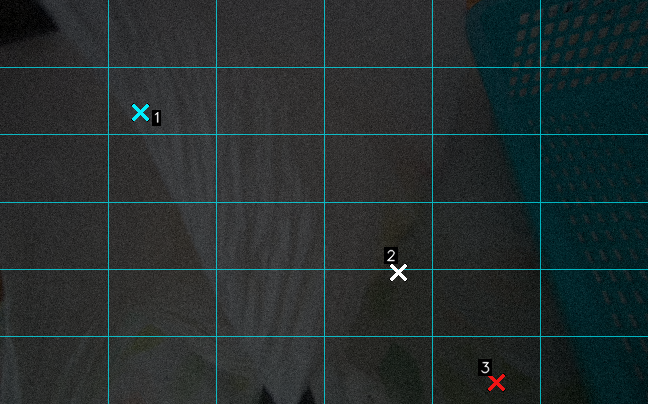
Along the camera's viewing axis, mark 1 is 0.06 m out.
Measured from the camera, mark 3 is 0.24 m away.
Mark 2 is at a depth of 0.30 m.
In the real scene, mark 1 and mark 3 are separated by 0.28 m, point to point.
